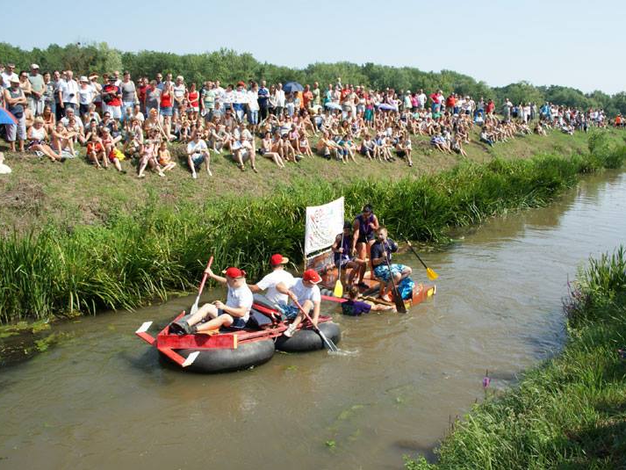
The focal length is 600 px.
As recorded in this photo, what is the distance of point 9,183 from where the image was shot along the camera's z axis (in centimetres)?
1503

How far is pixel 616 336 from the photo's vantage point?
856 cm

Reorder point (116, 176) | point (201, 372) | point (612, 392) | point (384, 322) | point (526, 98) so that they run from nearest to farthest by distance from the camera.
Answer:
point (612, 392), point (201, 372), point (384, 322), point (116, 176), point (526, 98)

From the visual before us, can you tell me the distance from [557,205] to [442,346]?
60.9 feet

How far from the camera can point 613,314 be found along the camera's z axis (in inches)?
394

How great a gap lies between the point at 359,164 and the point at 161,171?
32.1ft

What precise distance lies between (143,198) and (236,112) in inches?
279

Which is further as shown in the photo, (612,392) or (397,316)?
(397,316)

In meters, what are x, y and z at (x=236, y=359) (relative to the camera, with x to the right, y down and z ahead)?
(-1.21, 1.97, 9.43)

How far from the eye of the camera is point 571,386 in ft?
23.4

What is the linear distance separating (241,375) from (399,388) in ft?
8.24

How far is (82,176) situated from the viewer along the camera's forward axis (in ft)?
54.4

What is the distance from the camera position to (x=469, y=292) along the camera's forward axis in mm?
14117

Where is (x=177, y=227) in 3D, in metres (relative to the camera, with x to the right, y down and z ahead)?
(-3.23, -0.17, 14.21)

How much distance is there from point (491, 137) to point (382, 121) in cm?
1037

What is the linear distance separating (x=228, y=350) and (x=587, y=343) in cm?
540

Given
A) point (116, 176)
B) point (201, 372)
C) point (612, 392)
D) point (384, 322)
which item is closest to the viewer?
point (612, 392)

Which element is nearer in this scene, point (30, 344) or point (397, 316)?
point (30, 344)

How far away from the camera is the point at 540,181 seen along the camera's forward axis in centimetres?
2635

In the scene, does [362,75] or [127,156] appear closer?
[127,156]

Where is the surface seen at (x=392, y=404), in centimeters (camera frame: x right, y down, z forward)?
(114, 245, 859)

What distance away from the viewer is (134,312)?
12.0m

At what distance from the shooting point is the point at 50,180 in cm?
1586
